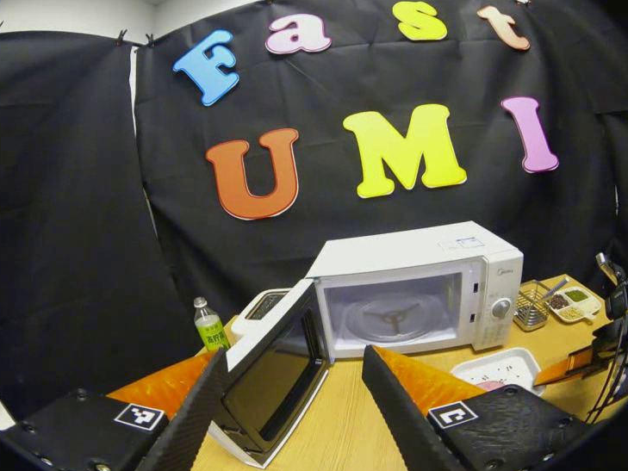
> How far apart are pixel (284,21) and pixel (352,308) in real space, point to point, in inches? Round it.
Approximately 42 in.
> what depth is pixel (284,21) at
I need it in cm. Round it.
Approximately 68 cm.
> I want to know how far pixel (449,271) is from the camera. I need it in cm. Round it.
Approximately 43 cm.
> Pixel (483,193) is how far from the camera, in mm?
Approximately 705 mm.
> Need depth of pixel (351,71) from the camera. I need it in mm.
Approximately 711 mm.
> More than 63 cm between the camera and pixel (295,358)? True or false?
False.
